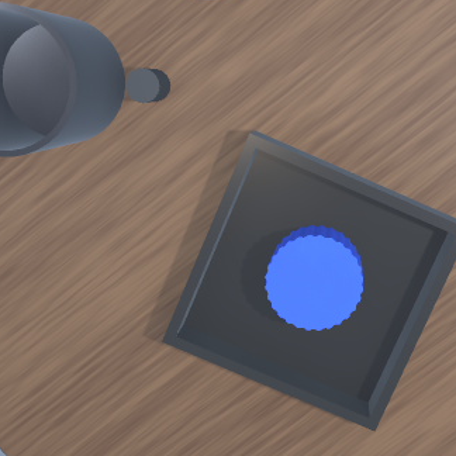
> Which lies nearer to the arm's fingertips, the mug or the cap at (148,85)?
cap
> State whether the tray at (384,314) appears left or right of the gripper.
right
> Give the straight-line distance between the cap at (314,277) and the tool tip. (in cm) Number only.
27.3
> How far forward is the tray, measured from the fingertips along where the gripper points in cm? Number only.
25.7
